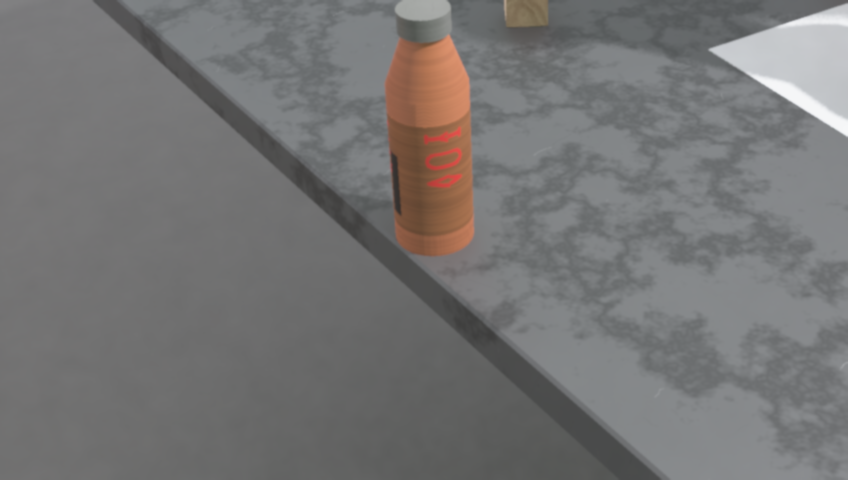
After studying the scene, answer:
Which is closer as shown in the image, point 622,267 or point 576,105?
point 622,267

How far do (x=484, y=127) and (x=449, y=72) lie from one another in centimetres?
17.9

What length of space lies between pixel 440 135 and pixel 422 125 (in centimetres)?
1.2

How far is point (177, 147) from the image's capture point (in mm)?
2179

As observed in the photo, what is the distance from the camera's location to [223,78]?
0.95 meters

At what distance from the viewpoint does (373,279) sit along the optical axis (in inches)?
73.36

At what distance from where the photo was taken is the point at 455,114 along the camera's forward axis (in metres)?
0.72

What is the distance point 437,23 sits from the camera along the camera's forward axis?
689mm

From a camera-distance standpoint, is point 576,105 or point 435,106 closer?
point 435,106

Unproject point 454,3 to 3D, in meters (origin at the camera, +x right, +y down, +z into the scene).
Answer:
(0.024, -0.188, 1.036)

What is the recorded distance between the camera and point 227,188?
2072 mm

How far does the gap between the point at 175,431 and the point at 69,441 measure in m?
0.13

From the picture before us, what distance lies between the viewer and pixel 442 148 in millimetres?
724

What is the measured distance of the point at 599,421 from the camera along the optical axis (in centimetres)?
65.2

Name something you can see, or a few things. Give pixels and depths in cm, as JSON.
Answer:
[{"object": "bottle", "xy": [429, 132], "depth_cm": 71.7}]

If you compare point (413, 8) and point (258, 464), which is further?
point (258, 464)

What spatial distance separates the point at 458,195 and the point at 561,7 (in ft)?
1.07

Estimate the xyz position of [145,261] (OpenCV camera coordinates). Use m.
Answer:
(-0.412, 0.032, 1.925)
